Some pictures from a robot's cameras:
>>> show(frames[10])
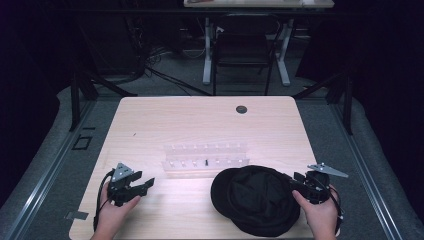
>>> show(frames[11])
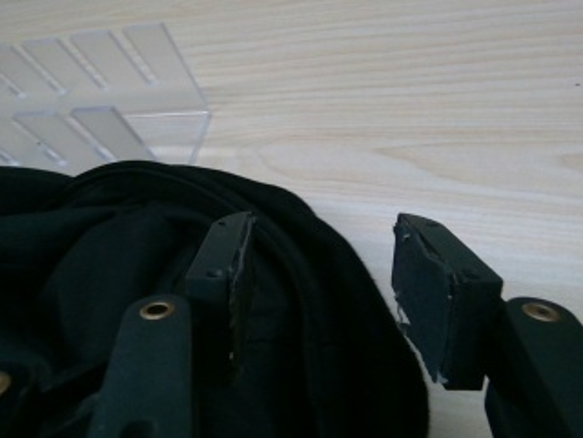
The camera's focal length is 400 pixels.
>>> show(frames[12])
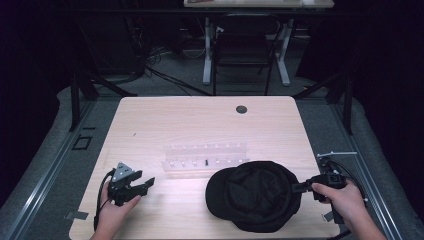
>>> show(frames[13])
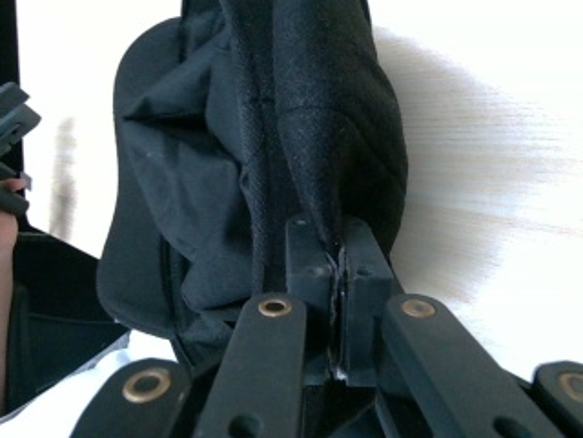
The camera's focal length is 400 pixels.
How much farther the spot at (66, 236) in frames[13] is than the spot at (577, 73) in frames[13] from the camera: 0.358 m.
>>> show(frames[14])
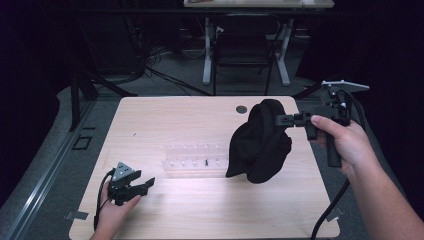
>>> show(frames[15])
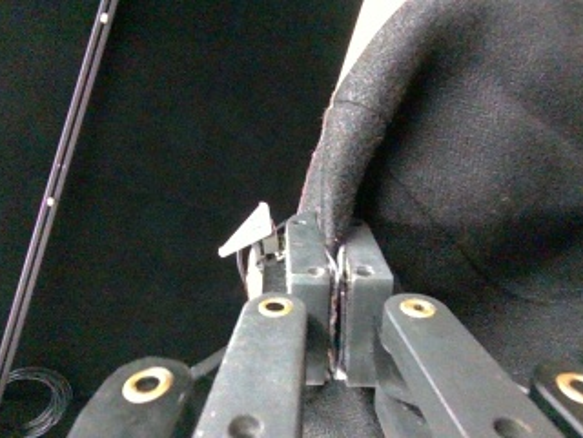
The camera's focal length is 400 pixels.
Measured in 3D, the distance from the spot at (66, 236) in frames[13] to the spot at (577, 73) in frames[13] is 0.544 m.
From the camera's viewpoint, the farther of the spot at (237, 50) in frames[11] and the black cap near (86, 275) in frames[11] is the spot at (237, 50) in frames[11].
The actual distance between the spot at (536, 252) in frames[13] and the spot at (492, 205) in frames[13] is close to 0.026 m.
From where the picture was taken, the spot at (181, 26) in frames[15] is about 1.198 m away.
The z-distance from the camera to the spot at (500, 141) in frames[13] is 0.171 m.
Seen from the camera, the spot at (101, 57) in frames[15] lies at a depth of 1.113 m.
